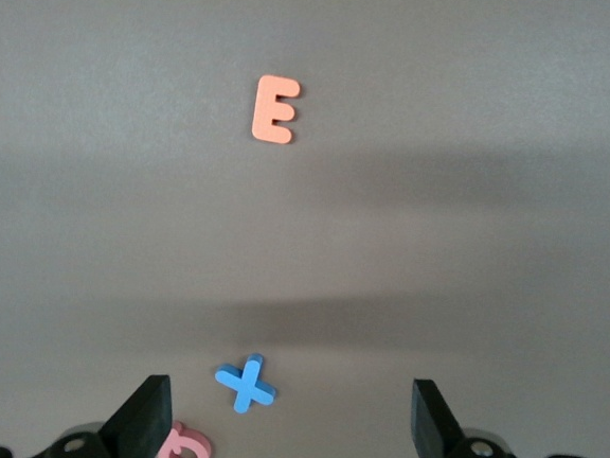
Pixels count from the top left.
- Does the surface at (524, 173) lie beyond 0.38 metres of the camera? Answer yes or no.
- No
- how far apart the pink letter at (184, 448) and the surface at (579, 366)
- The real-world distance between the pink letter at (184, 448) and the surface at (579, 366) is approximately 0.255 metres.
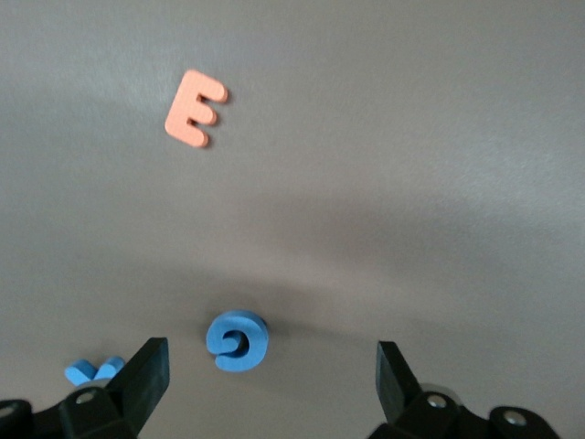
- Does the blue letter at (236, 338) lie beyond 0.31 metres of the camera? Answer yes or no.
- No
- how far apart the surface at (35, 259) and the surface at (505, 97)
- The real-world distance between the surface at (35, 259) and the surface at (505, 97) is approximately 0.254 metres.
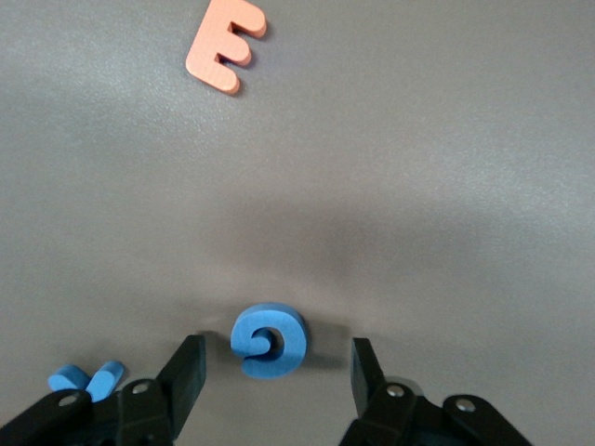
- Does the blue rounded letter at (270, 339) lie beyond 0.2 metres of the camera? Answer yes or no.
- No
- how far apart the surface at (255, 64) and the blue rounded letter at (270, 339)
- The real-world distance between the surface at (255, 64) and the blue rounded letter at (270, 339) is approximately 0.112 metres.
